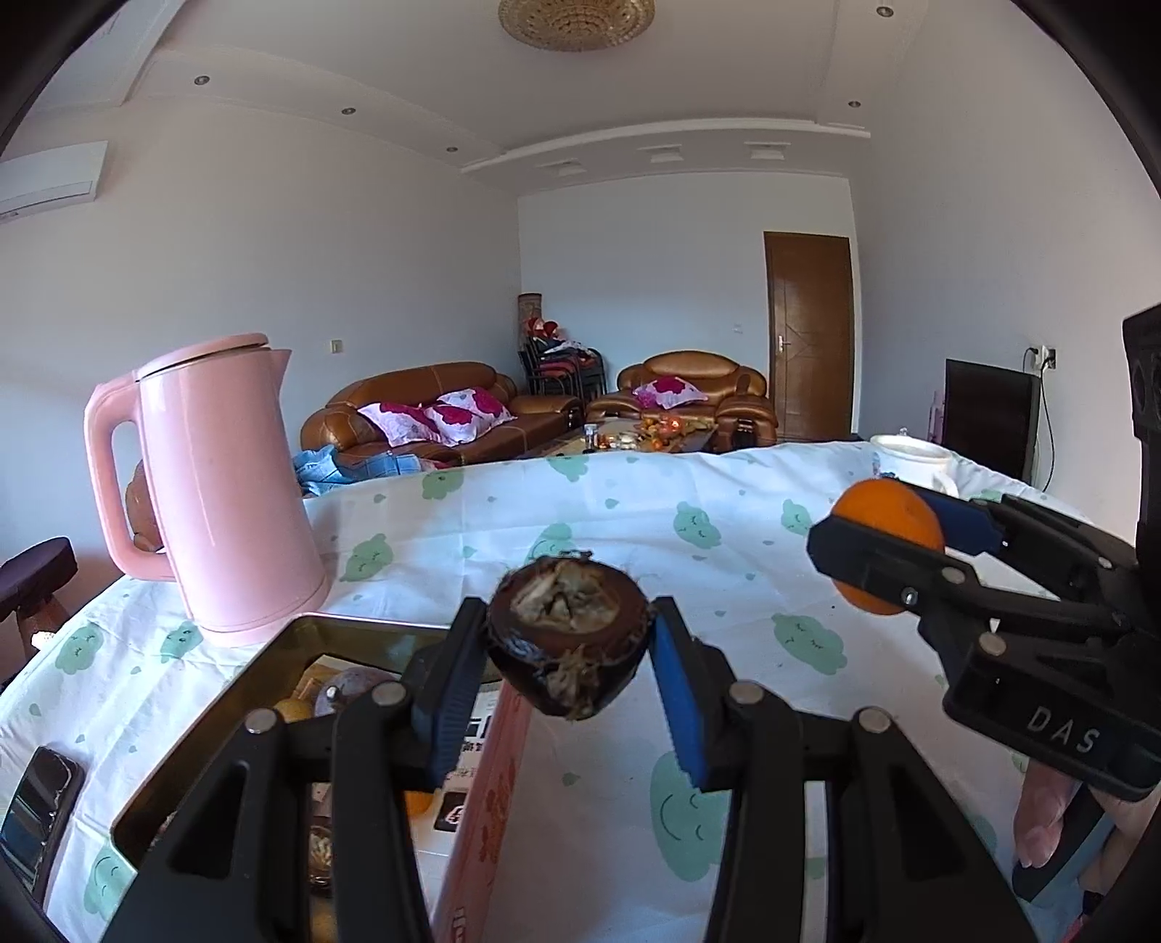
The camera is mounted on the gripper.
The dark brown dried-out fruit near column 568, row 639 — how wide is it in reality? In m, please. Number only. 0.040
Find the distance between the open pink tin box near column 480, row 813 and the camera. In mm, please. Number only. 127
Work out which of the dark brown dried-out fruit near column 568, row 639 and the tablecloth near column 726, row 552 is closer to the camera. dark brown dried-out fruit
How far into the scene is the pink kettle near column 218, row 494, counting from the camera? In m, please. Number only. 0.248
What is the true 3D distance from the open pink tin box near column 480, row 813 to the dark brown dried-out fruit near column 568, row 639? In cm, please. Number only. 9.1
